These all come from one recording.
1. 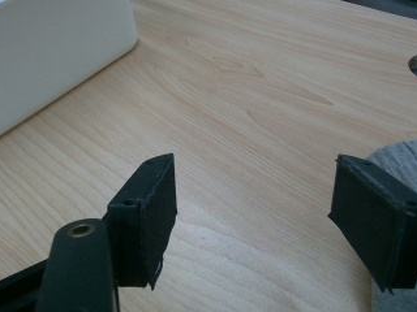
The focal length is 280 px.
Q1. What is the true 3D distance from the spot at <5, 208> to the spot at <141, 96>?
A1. 13.9 centimetres

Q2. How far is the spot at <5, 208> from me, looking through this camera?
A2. 21.5 centimetres

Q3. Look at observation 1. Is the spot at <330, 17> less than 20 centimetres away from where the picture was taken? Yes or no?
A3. no

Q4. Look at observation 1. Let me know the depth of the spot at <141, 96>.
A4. 27.5 centimetres

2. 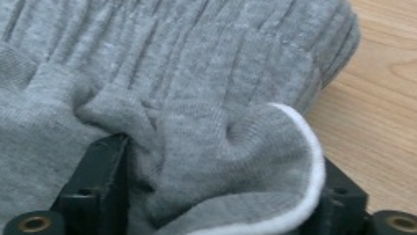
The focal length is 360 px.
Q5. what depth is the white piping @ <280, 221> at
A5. 7.3 centimetres

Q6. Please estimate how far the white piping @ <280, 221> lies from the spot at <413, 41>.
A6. 9.8 centimetres

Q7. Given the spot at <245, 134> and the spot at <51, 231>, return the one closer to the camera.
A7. the spot at <51, 231>

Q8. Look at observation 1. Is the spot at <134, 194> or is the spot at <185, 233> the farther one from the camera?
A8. the spot at <185, 233>

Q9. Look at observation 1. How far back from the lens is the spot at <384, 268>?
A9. 7.0 centimetres

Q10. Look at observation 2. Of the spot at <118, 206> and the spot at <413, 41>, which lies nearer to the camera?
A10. the spot at <118, 206>

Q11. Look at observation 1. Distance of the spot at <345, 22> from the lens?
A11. 32.1 centimetres

